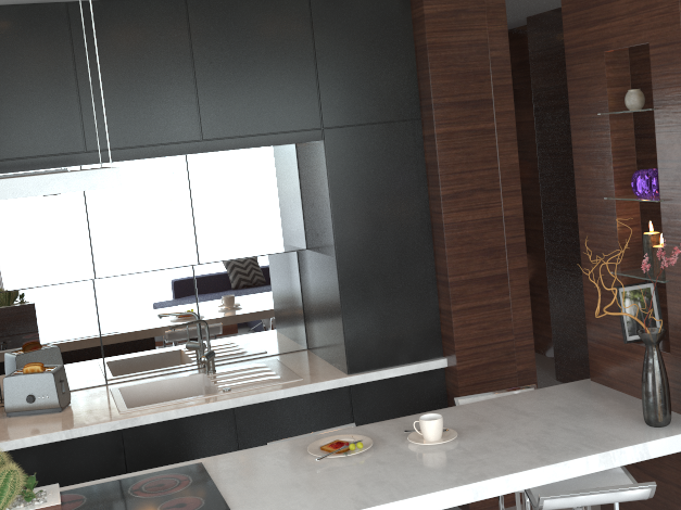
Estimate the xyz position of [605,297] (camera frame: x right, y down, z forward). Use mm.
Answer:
(1061, 171, 3825)

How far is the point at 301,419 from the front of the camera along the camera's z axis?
4.48 m

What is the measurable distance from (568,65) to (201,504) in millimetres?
2201

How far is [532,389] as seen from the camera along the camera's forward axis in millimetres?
4109

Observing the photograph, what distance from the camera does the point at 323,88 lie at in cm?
437

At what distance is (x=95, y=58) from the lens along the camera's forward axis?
4046mm

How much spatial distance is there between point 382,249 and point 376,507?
179 centimetres

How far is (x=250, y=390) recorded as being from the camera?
446 centimetres

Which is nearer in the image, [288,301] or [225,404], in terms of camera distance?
[225,404]

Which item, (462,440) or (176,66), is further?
(176,66)

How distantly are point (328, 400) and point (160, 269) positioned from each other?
3.41 ft

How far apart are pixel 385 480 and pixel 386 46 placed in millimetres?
2152

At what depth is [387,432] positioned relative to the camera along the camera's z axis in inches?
143

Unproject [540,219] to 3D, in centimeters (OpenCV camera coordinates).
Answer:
(153, -27, 730)

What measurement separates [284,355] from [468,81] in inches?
68.4

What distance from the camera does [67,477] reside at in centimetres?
417

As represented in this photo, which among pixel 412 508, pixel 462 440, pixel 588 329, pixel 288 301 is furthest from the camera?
pixel 288 301

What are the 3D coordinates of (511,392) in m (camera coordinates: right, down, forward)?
(0.73, 0.58, 4.09)

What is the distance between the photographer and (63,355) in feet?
15.7

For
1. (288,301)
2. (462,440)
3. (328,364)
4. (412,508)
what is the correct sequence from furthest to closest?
(288,301) → (328,364) → (462,440) → (412,508)

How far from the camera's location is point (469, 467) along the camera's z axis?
10.4 feet

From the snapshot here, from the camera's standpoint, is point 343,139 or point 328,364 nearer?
point 343,139

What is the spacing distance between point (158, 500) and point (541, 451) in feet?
4.21
